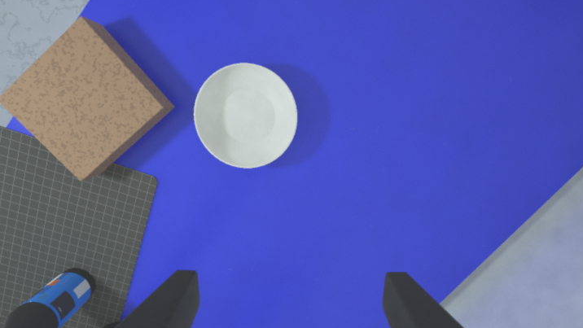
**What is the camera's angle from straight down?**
10 deg

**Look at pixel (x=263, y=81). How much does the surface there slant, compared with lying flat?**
40 deg

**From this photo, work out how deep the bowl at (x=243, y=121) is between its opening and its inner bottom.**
32 mm

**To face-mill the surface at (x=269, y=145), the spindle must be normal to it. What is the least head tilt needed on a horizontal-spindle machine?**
51 deg

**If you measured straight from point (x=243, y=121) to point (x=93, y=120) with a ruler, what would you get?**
189 mm

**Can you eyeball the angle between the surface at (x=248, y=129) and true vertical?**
90 deg

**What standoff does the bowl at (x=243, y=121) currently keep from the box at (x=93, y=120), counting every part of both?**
35 mm

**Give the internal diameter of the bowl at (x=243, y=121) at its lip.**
132 mm

